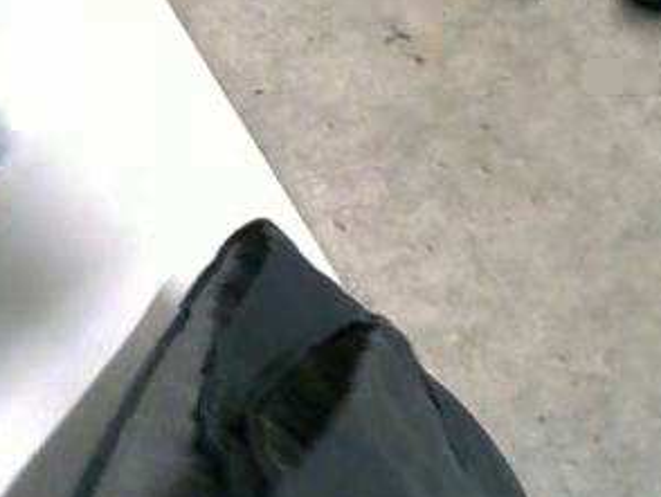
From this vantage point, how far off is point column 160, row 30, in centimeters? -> 47 cm
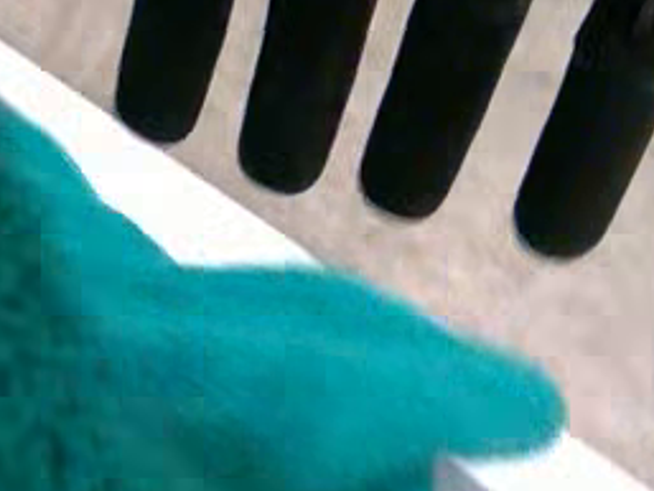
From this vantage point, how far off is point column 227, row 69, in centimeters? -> 56 cm
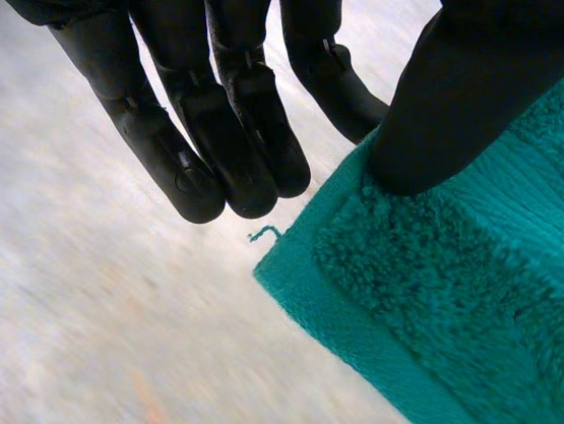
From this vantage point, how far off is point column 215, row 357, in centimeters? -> 49 cm
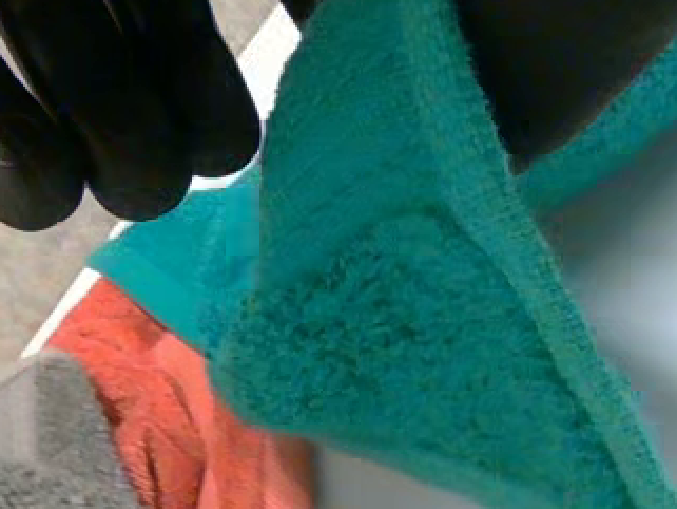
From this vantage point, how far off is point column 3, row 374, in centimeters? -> 57 cm
